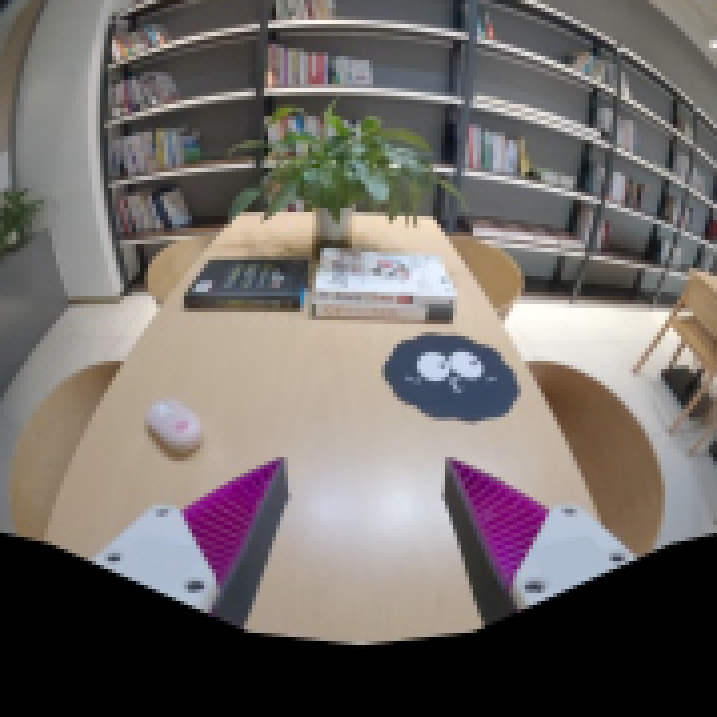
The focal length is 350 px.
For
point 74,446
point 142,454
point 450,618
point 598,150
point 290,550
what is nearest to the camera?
point 450,618

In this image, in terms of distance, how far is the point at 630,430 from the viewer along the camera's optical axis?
0.466 m

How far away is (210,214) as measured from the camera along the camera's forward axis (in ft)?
7.034

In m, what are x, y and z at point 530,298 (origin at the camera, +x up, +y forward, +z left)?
(0.427, 2.366, -1.285)

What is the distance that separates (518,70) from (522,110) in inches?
18.37

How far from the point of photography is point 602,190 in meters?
1.724

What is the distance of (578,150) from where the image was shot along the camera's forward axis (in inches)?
71.57

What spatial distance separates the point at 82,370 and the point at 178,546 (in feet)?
2.138

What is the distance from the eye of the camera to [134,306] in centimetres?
209.2

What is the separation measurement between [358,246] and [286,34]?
1.672 metres

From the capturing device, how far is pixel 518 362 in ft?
1.880

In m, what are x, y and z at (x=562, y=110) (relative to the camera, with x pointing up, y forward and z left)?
(1.680, 1.636, -1.432)

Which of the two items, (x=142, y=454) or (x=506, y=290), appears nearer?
(x=142, y=454)

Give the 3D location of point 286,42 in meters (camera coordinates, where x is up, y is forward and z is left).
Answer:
(1.870, 1.400, 0.445)

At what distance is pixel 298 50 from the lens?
1.320 meters

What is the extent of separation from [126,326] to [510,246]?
256.1 cm

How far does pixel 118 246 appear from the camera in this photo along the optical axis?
1.927m

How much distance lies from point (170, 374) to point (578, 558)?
22.28 inches

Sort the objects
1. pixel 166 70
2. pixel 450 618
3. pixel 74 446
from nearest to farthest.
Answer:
1. pixel 450 618
2. pixel 74 446
3. pixel 166 70

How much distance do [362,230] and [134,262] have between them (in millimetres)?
2168

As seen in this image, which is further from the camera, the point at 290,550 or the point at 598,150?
the point at 598,150

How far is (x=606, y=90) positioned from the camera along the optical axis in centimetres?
127.1

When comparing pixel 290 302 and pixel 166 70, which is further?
pixel 166 70
